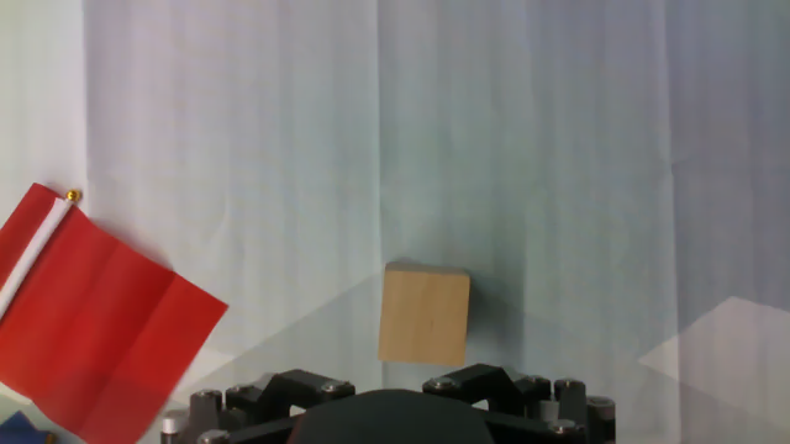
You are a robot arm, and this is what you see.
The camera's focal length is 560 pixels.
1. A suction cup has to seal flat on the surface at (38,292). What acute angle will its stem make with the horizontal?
89 deg.
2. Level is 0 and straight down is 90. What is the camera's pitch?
89 deg.
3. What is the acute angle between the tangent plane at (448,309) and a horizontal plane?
1 deg.
